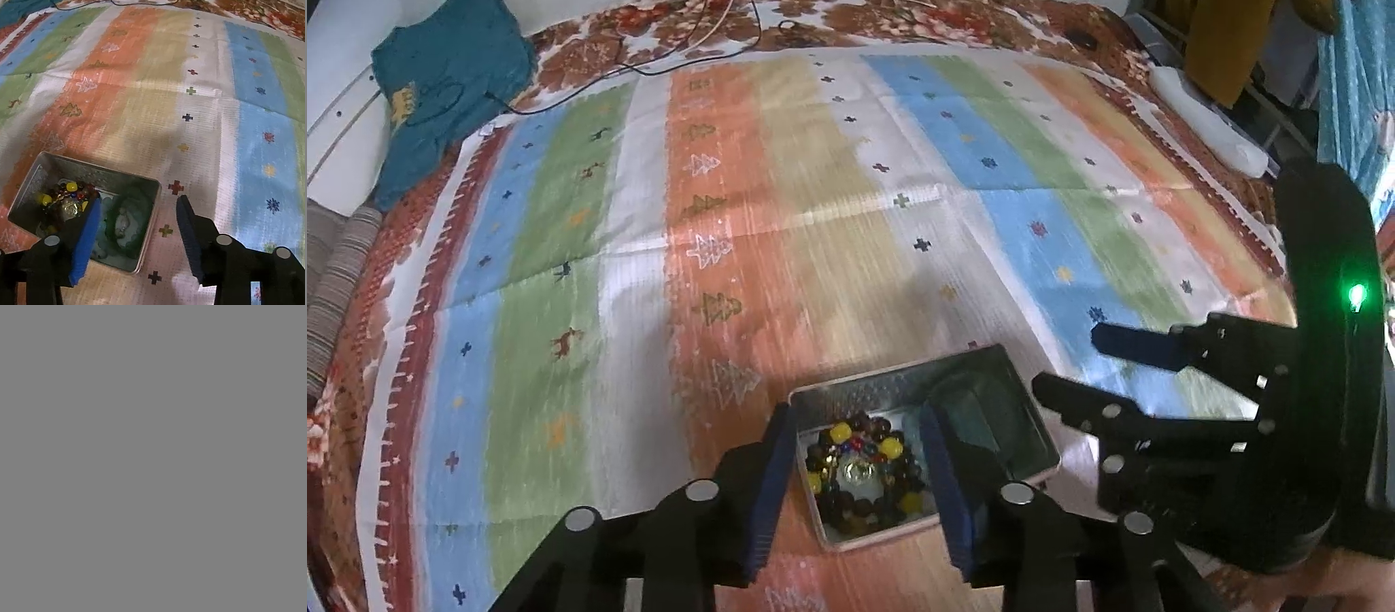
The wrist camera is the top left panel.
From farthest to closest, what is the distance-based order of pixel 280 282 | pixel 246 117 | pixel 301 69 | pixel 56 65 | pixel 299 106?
pixel 301 69 > pixel 56 65 > pixel 299 106 > pixel 246 117 > pixel 280 282

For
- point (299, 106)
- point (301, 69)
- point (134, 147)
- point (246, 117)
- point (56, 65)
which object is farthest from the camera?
point (301, 69)

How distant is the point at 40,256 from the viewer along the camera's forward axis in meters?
0.064

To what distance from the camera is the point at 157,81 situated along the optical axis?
0.350 m

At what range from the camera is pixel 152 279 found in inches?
7.45

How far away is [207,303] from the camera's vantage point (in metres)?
0.173

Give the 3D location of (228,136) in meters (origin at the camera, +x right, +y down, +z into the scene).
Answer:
(0.115, -0.024, 0.293)

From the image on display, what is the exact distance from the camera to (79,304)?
0.163 metres

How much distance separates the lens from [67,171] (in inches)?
8.91

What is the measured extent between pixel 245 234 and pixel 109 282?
0.167 m

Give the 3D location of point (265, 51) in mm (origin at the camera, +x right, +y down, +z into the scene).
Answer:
(306, -268, 438)

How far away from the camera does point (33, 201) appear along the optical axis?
8.00 inches

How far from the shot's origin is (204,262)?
70mm

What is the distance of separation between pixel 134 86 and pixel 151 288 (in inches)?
12.14

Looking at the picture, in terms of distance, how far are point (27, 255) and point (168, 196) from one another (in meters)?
0.200

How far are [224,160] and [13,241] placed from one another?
0.304 metres

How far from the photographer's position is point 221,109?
317 millimetres

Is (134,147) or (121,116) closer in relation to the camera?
(134,147)

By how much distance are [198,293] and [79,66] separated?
0.435 metres

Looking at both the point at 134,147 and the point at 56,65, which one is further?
the point at 56,65

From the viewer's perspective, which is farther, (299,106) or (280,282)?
(299,106)

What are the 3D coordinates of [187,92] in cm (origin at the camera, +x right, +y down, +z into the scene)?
(6.1, -10.2, 33.5)

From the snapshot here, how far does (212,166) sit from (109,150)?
5.65 inches
